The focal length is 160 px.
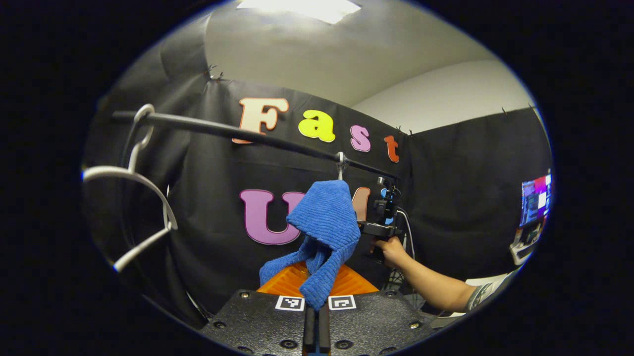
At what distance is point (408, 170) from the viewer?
3.874ft

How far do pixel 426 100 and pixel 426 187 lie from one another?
1346mm

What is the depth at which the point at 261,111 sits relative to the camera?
2.316ft

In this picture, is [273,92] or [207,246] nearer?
[207,246]

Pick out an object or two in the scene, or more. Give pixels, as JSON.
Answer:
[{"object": "lit screen", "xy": [534, 198]}, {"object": "bare white hanger", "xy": [133, 173]}, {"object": "blue garment", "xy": [324, 230]}, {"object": "black rail", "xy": [237, 133]}]

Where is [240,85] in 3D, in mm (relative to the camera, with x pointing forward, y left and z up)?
(687, 443, 626)

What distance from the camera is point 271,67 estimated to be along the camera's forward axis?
1.428 m

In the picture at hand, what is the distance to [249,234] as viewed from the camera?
0.583 m

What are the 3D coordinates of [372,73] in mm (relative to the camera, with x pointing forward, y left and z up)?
(1586, -756, 1630)

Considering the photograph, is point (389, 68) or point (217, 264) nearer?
point (217, 264)

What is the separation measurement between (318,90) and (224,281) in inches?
99.21

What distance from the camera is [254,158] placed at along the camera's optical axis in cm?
65.8

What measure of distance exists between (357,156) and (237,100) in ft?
2.612

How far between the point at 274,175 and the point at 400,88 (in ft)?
7.397

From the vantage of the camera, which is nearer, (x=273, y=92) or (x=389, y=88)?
(x=273, y=92)

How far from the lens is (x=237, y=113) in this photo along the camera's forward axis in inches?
25.75

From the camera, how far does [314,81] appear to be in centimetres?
178.4

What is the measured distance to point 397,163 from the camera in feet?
3.750
